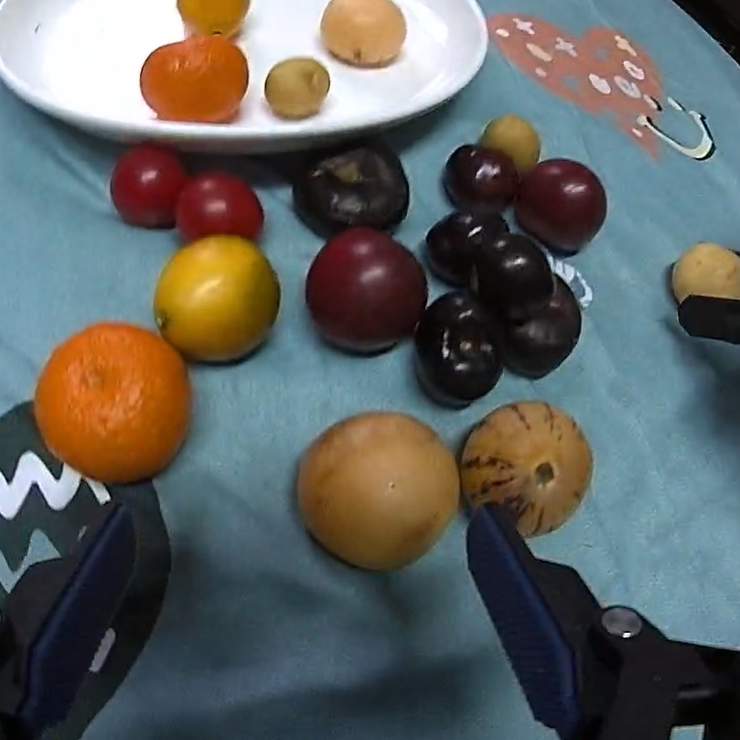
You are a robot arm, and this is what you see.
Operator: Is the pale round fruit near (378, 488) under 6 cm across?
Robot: Yes
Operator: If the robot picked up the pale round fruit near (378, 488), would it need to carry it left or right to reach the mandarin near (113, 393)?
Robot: Left
